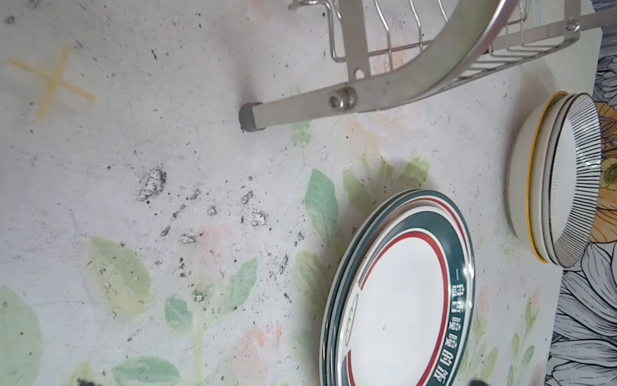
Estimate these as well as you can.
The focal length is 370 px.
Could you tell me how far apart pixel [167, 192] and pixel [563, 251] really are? I get 52.2 centimeters.
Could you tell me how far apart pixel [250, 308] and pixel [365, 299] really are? I get 9.7 centimeters.
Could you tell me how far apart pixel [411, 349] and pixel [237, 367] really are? I get 17.5 centimeters.
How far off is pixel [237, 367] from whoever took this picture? It's 22.7 centimeters away.
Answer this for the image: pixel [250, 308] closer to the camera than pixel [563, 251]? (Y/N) Y
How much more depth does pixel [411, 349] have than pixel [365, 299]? Just about 4.9 centimeters.
